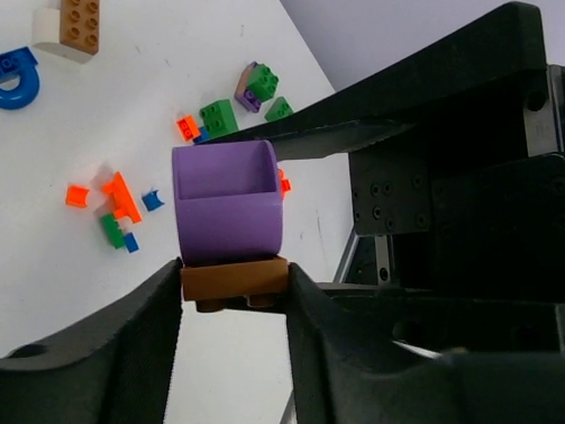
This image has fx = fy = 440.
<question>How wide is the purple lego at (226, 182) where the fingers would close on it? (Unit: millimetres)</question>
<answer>31 millimetres</answer>
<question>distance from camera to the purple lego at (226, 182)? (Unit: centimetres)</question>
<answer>13.6 centimetres</answer>
